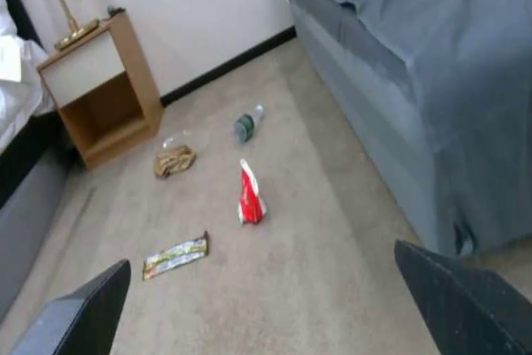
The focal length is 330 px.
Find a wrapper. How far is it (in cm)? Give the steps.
Pixel: (176, 255)
Opposite edges: (143, 271), (208, 243)
Size in the image = √((208 - 143)² + (271 - 243)²) = 71 px
Physical size ≈ 20.2 cm
Depth = focal length · physical size / size in the image = 330 · 20.2 / 71 = 93.9 cm
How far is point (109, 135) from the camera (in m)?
1.78
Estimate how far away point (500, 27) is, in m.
0.41
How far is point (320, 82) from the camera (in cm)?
132.3
